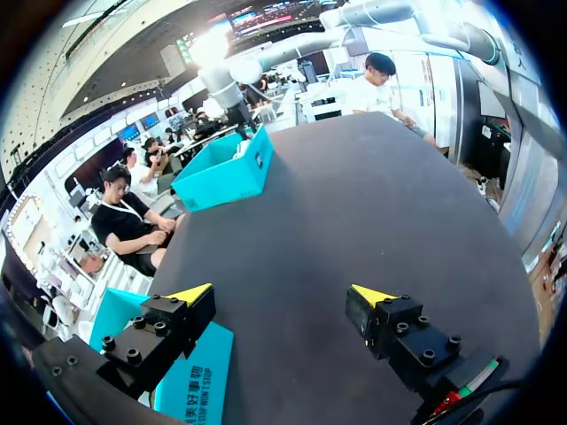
the spot at pixel (230, 220) z distance from camera:
536 mm
the spot at pixel (253, 290) range from camera:
344 mm
the spot at pixel (221, 247) depth:
462 mm
nearest pick (the spot at pixel (195, 120), the spot at pixel (293, 220)):
The spot at pixel (293, 220)
the spot at pixel (308, 63) vs the spot at pixel (433, 148) farther:
The spot at pixel (308, 63)
